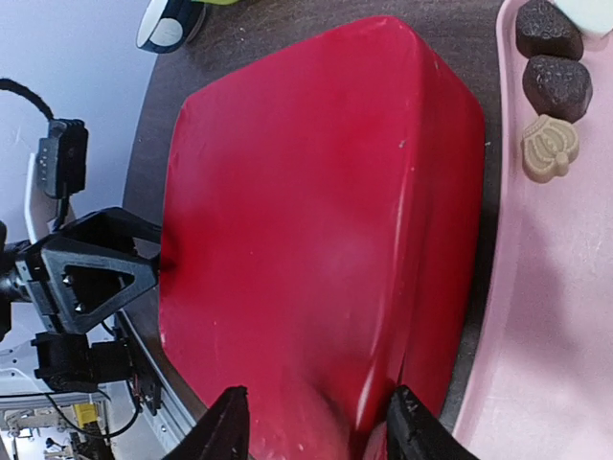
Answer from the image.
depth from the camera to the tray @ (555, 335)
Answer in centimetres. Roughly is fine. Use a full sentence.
Along the camera's viewing axis, the tray @ (555, 335) is 10 centimetres out.
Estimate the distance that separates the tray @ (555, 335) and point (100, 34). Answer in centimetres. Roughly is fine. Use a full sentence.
The straight-line distance between the tray @ (555, 335) and point (100, 34) is 69 centimetres.
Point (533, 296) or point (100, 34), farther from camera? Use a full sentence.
Comparing how far point (533, 296) and point (100, 34) are from the camera, the farther is point (100, 34).
